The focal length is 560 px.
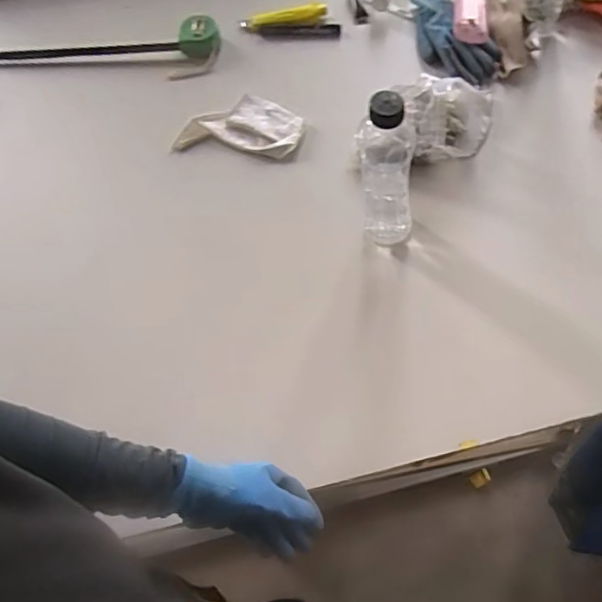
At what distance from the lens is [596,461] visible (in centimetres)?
98.4

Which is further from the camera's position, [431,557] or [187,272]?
[431,557]

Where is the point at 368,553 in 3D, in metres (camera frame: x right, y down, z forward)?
(0.175, 0.649, 1.349)

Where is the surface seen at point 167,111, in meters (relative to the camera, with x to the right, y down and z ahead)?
(-0.214, -0.311, 1.038)

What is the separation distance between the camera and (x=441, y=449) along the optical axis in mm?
651

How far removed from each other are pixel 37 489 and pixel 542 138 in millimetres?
850

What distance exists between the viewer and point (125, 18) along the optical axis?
4.085ft

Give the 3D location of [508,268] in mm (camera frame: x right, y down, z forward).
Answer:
(297, -45, 765)

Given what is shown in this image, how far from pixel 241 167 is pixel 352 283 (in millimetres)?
282

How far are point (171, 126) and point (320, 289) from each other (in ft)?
1.37

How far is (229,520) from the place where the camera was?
528mm

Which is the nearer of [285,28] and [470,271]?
[470,271]

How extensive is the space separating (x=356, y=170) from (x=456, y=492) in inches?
35.16

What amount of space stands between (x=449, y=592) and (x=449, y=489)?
0.829 ft

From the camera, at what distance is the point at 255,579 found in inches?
52.82

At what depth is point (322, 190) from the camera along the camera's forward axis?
901mm

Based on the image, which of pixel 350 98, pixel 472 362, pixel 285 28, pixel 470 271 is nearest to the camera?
pixel 472 362

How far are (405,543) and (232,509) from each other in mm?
985

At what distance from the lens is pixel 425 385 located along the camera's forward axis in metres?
0.69

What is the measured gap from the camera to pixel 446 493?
1.36 m

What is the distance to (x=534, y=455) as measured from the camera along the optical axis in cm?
130.9

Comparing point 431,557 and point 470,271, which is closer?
point 470,271

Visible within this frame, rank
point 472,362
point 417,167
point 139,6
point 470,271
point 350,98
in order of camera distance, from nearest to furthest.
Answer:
1. point 472,362
2. point 470,271
3. point 417,167
4. point 350,98
5. point 139,6
